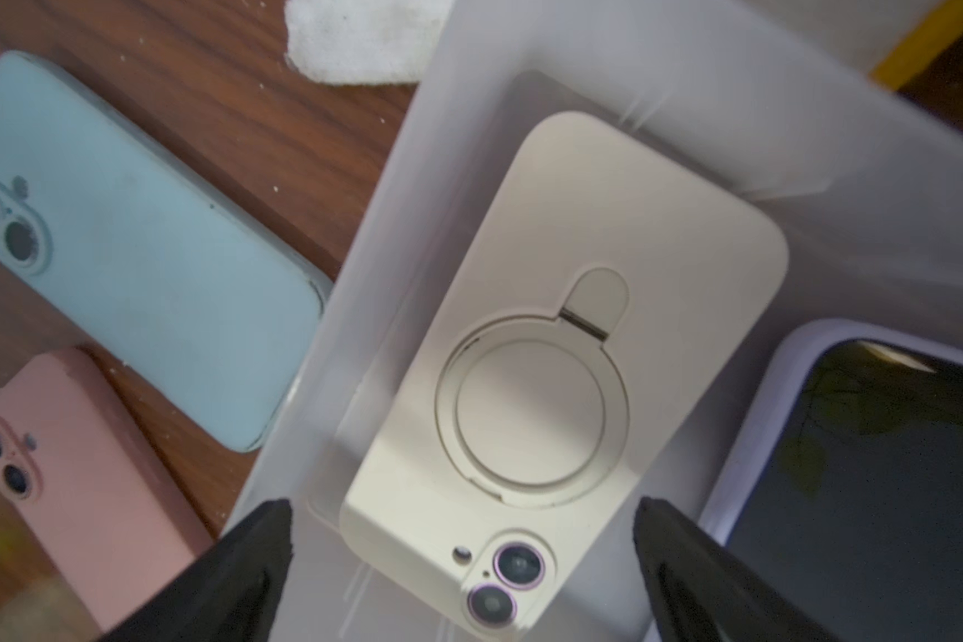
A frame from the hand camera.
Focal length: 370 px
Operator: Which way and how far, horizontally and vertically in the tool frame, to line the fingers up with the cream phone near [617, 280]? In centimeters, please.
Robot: right by 5, up by 5
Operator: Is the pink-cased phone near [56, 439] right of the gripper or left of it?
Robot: left
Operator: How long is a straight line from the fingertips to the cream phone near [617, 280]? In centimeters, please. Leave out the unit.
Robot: 8
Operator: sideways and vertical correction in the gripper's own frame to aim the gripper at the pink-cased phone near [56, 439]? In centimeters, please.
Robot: left by 17, down by 3
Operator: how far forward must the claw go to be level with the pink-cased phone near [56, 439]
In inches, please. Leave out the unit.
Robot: 2
